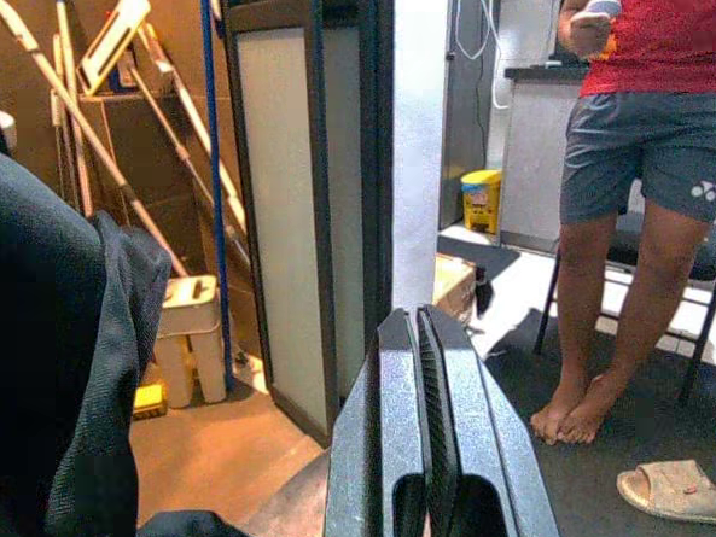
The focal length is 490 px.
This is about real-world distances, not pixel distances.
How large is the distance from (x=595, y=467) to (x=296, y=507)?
66.3 cm

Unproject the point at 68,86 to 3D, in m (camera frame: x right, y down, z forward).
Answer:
(-0.749, -0.471, 1.254)

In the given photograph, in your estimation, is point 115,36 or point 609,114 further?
point 115,36

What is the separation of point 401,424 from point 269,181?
0.99m

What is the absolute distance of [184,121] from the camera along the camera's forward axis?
1.32 meters

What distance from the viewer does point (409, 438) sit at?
0.230 ft

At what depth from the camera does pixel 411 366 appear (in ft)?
0.26

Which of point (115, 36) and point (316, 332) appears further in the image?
point (115, 36)

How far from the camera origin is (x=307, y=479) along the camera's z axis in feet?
3.46

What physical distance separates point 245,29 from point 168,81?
45.6 centimetres

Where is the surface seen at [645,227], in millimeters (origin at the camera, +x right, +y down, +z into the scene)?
(618, -88, 1035)

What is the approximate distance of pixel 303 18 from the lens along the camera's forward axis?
79.7cm

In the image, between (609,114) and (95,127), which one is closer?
(609,114)

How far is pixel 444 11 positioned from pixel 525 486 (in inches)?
44.24

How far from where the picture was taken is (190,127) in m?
1.32

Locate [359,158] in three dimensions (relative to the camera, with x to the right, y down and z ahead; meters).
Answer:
(0.002, -0.222, 0.981)

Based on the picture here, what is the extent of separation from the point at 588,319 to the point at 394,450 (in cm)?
124.2

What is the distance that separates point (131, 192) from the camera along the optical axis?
1.26m

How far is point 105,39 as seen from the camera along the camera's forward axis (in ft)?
4.05

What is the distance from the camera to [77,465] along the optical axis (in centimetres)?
12.3

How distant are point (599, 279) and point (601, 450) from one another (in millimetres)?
399
